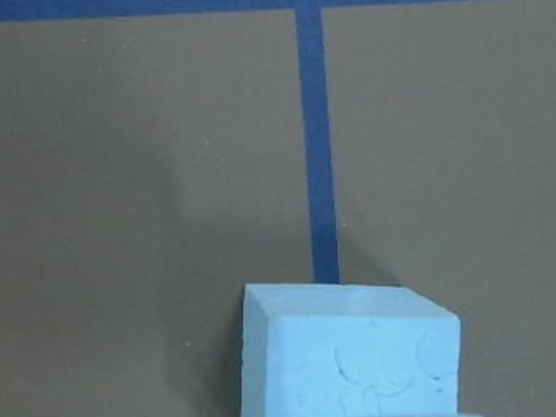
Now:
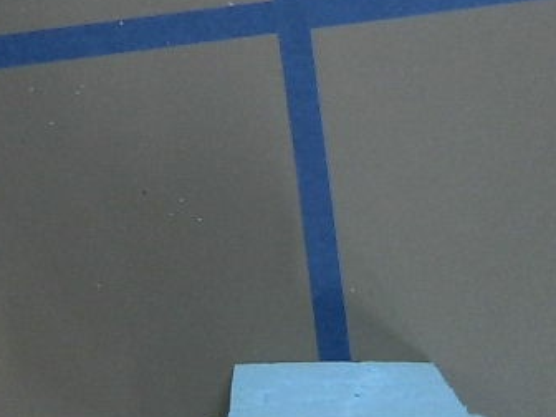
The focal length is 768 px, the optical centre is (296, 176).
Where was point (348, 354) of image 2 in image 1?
[338, 276]
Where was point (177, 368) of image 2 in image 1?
[196, 285]
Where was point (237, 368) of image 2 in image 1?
[248, 287]
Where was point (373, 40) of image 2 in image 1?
[371, 20]
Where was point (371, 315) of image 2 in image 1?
[358, 246]
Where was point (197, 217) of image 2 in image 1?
[220, 158]
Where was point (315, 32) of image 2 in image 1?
[324, 10]
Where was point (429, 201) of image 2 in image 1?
[409, 154]
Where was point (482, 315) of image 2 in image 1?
[446, 249]
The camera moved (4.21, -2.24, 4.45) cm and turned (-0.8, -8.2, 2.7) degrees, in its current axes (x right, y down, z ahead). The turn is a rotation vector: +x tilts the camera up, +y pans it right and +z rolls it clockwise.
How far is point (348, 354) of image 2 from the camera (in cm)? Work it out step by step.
Match in image 1: (338, 276)
Lens distortion: small
With the camera's turn undone = (338, 276) rotated by (0.8, 8.2, -2.7) degrees = (454, 262)
Disparity in x = 454 - 348 = 106 px
Pixels from centre = 454 - 296 = 158 px
Depth = (focal length * move right - pixels from centre * move ahead) / disparity = (768 * 4.21 - 158 * 4.45) / 106 = (3233.28 - 703.1) / 106 = 2530.18 / 106 = 23.9 cm
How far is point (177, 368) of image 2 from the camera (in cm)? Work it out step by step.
Match in image 1: (196, 285)
Lens distortion: small
With the camera's turn undone = (196, 285) rotated by (0.8, 8.2, -2.7) degrees = (311, 275)
Disparity in x = 311 - 177 = 134 px
Pixels from centre = 311 - 296 = 15 px
Depth = (focal length * move right - pixels from centre * move ahead) / disparity = (768 * 4.21 - 15 * 4.45) / 134 = (3233.28 - 66.75) / 134 = 3166.53 / 134 = 23.6 cm
